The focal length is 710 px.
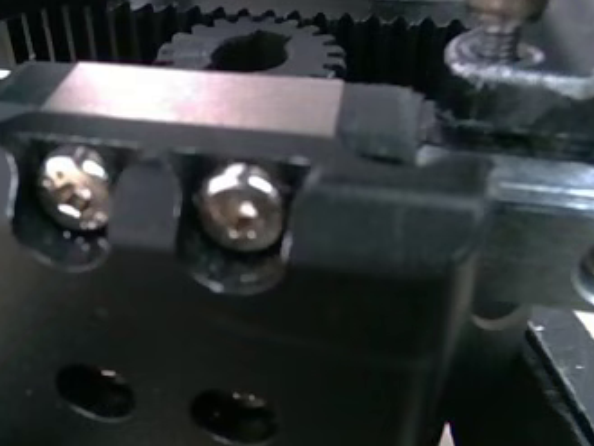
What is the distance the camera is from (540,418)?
67 millimetres

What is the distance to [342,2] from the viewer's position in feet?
0.222

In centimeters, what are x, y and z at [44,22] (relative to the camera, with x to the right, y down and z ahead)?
(-2.3, -1.8, 6.2)

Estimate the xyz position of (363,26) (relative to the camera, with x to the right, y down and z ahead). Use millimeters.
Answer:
(6, -18, 66)

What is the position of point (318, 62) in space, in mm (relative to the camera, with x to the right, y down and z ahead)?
(2, -13, 59)

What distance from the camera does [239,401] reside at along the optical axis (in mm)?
53

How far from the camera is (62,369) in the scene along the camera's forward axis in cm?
5.1

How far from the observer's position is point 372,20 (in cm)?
6.7

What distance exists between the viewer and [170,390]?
5.1 centimetres

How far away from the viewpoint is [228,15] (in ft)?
0.215

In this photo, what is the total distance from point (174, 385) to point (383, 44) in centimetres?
3.6

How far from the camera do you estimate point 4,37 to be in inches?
2.43

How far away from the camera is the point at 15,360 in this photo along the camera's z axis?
5.1 cm

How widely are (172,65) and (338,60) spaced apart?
13 millimetres
